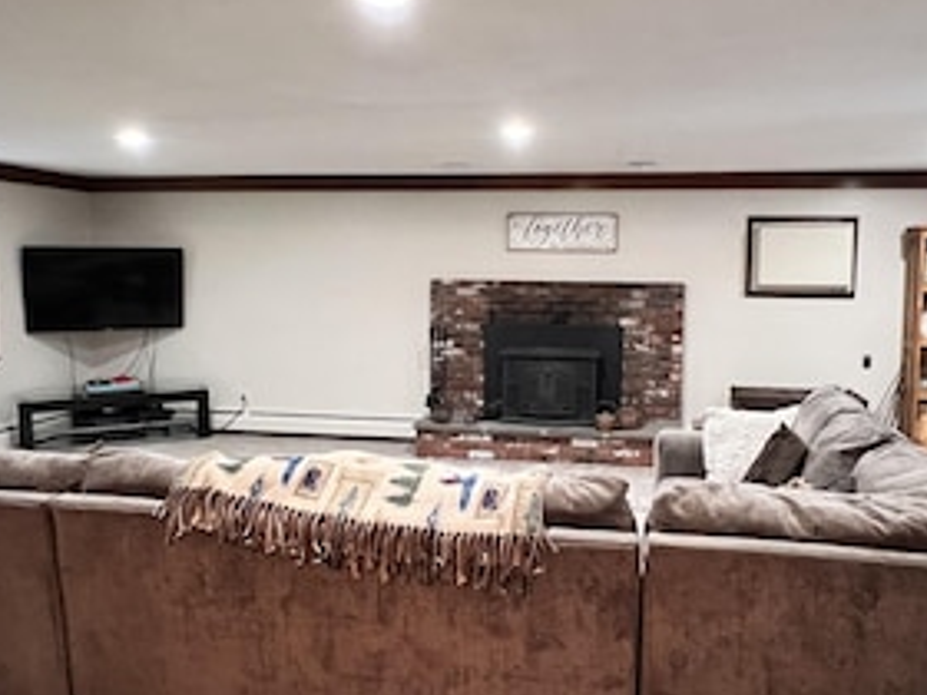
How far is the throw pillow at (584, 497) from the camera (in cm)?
243.4
